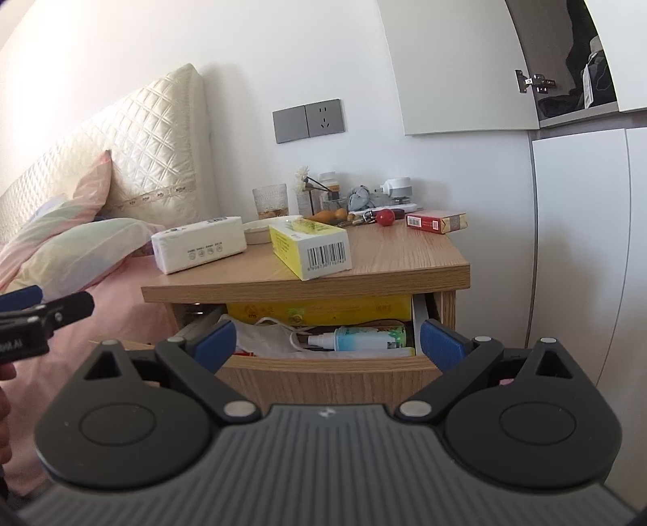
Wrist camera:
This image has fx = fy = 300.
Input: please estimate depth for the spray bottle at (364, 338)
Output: 36.5 cm
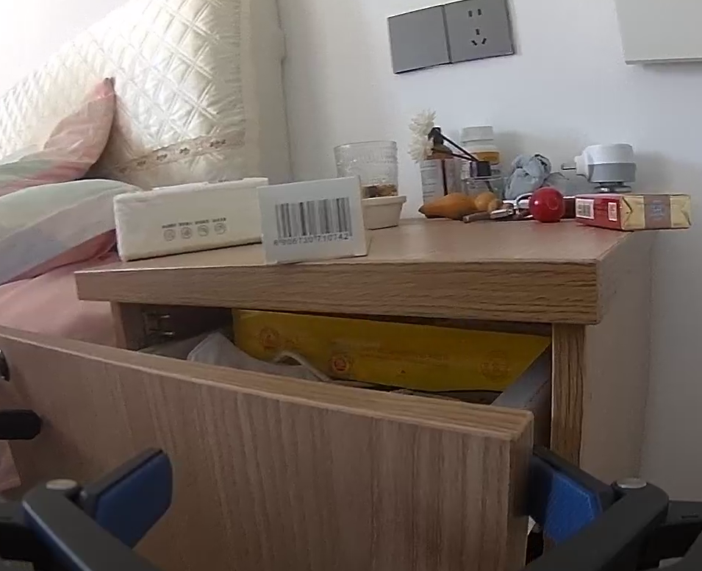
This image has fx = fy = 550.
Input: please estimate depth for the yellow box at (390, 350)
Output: 37.3 cm
